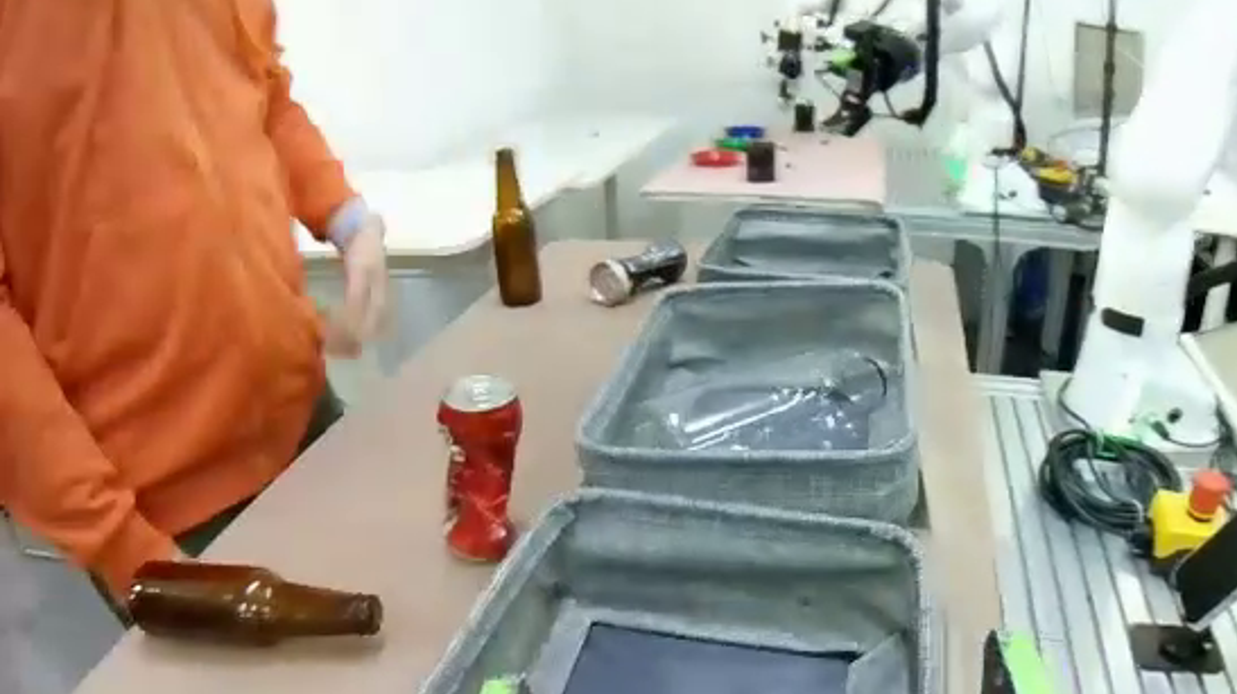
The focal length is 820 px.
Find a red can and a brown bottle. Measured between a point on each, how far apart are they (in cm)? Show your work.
Red can: at (480, 414), depth ≈ 49.6 cm
Brown bottle: at (514, 240), depth ≈ 93.0 cm
Gap in the image plane ≈ 25.3 cm
Depth gap = 93.0 - 49.6 = 43.4 cm
Straight-line distance = sqrt(gap in the image plane^2 + depth gap^2) = sqrt(25.3^2 + 43.4^2) = 50.2 cm
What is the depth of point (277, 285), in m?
0.687
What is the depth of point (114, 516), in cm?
51.1
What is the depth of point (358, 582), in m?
0.537
